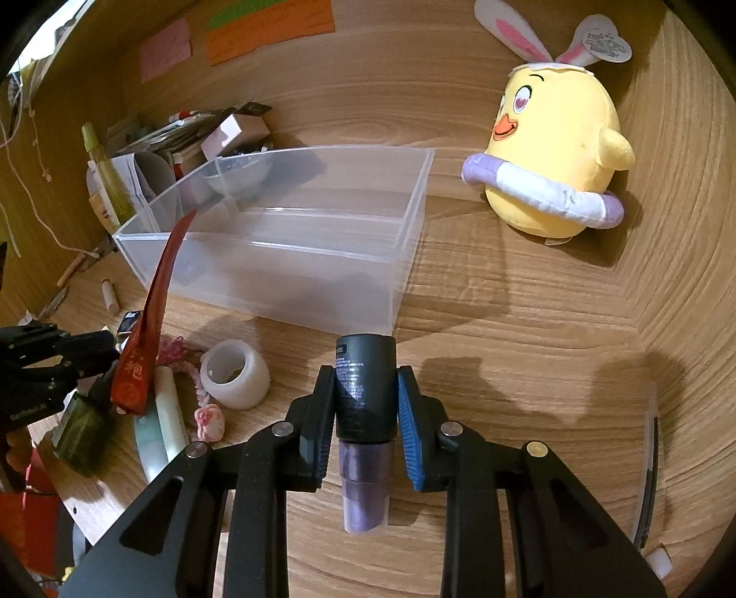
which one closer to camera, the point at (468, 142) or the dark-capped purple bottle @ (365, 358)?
The dark-capped purple bottle @ (365, 358)
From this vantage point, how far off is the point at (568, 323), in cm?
~17.1 cm
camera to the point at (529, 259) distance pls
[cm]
~22.2 cm
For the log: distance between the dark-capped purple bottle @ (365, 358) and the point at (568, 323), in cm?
~16.7 cm
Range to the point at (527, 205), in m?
~0.174 m
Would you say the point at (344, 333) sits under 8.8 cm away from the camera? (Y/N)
N
